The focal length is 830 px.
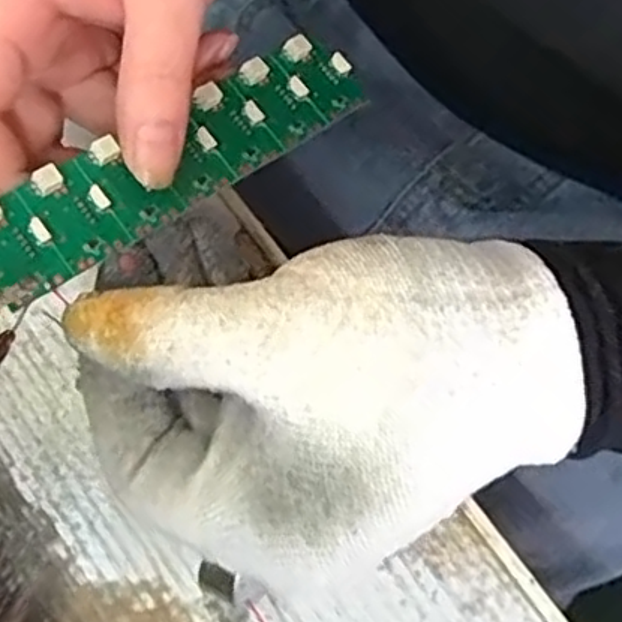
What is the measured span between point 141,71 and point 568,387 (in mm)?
131

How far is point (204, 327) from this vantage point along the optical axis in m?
0.192

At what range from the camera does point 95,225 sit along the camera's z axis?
0.225 meters

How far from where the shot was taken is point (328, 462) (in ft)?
0.638

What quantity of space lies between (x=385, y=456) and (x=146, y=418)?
0.060m

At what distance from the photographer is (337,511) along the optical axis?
196mm

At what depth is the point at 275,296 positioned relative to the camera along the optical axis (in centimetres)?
19.4

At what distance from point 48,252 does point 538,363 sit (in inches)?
4.83

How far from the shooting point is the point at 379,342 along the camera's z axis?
0.628 feet

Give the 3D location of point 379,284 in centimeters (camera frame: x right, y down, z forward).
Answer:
(1.5, -0.7, 19.5)

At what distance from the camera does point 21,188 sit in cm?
21.9

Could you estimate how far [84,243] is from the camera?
222mm

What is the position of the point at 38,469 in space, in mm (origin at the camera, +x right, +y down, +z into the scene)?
(-88, 51, 269)

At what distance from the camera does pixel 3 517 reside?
0.266 meters

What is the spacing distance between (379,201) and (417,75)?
0.072 metres

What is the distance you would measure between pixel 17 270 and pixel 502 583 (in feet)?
0.568

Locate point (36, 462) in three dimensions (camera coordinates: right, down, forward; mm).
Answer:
(-88, 49, 269)

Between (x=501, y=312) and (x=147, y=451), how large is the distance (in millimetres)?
90
